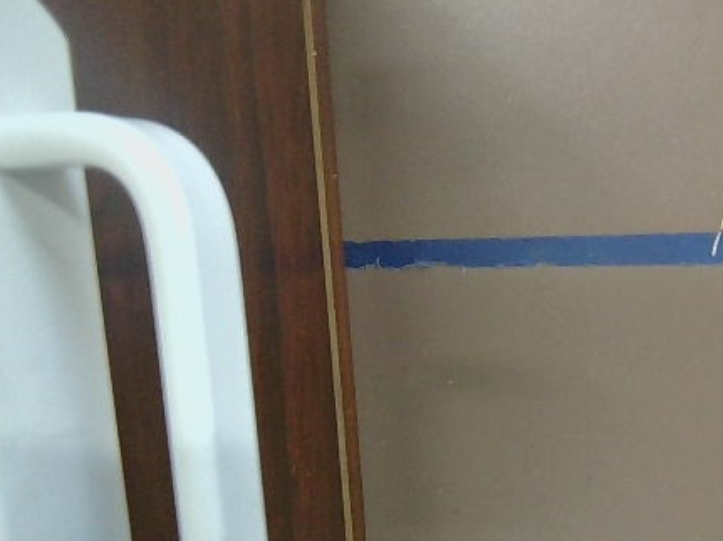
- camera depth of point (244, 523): 12.1 centimeters
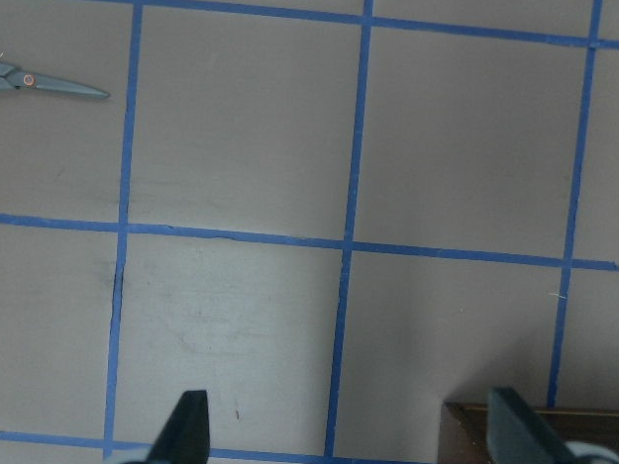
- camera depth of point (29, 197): 48.8 centimeters
